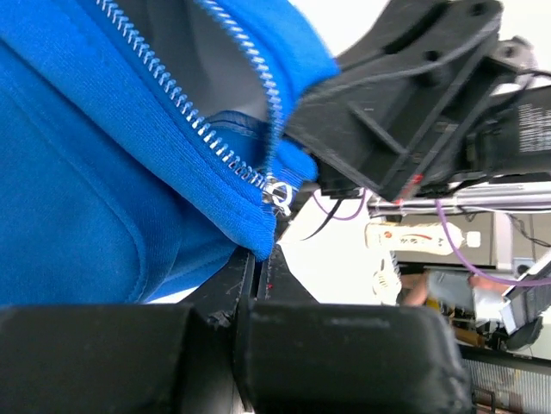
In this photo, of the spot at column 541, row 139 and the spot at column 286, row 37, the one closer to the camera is the spot at column 286, row 37.
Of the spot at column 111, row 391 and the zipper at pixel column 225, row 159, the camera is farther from the zipper at pixel column 225, row 159.
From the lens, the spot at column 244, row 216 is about 10.9 cm away.
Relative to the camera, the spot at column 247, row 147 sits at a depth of 11.7 cm.
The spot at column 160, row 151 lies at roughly 10.0 cm from the camera.
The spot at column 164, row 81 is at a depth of 9.6 cm.
